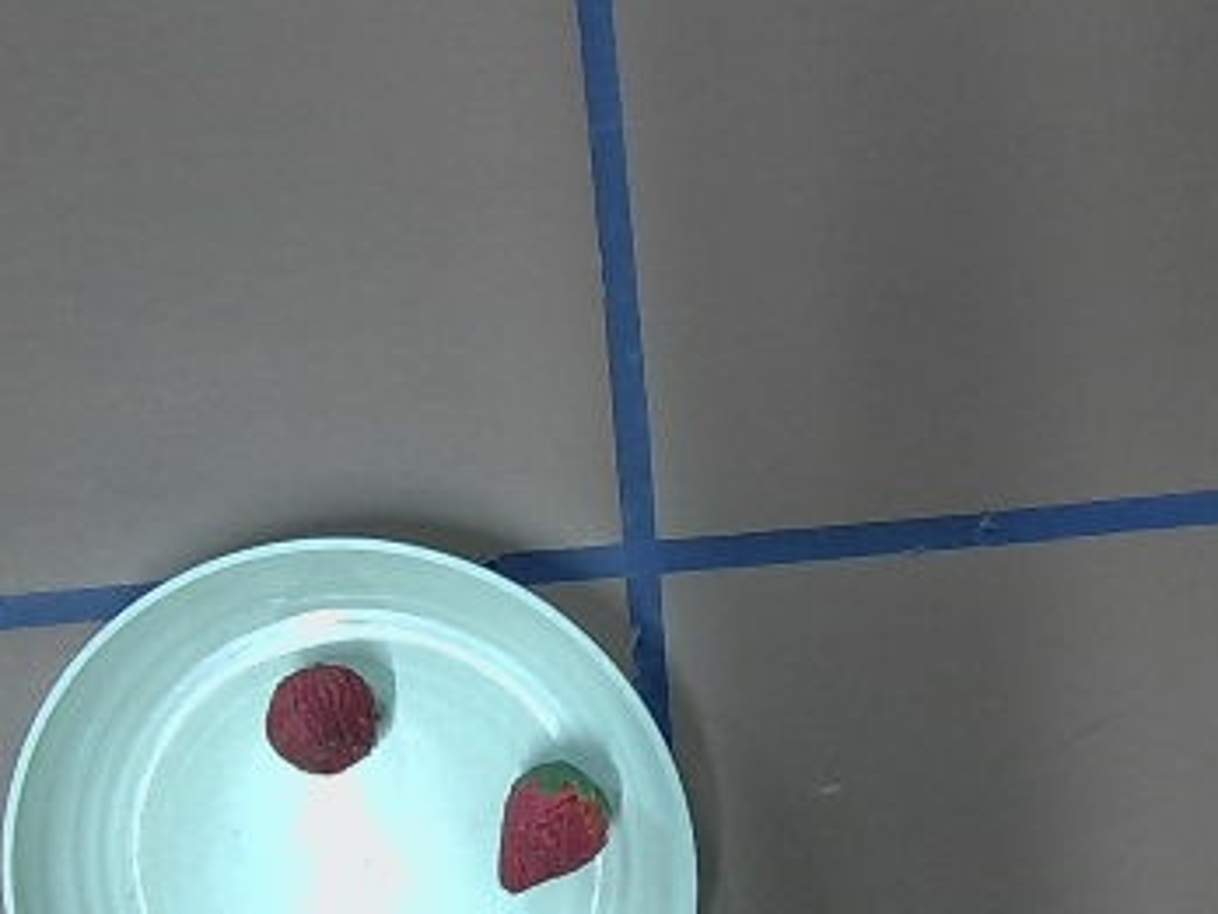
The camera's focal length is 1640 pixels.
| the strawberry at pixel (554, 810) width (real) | 0.03 m |
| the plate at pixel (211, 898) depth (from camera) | 0.48 m |
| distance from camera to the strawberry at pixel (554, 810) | 0.45 m |
